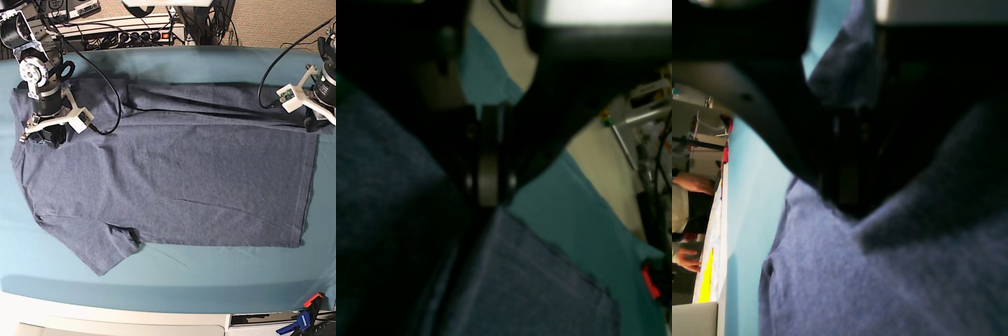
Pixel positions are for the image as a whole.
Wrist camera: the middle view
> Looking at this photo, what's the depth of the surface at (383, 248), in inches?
about 5.0 inches
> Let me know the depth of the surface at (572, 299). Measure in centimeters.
about 25.8 centimeters
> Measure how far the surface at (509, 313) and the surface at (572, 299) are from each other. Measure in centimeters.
about 10.3 centimeters
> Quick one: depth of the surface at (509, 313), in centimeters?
about 18.4 centimeters
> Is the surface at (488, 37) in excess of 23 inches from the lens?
no
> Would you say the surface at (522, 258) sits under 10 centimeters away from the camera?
no
